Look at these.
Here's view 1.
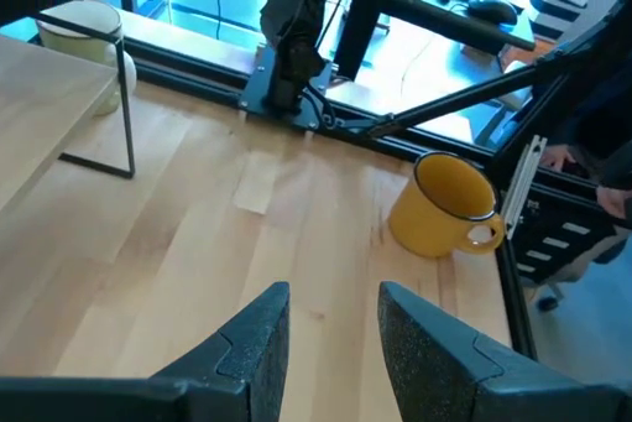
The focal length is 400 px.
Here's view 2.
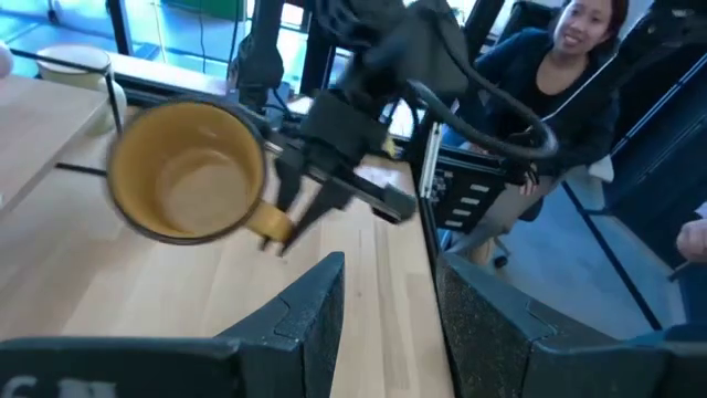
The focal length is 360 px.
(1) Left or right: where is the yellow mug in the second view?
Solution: left
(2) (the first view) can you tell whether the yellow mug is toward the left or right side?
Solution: right
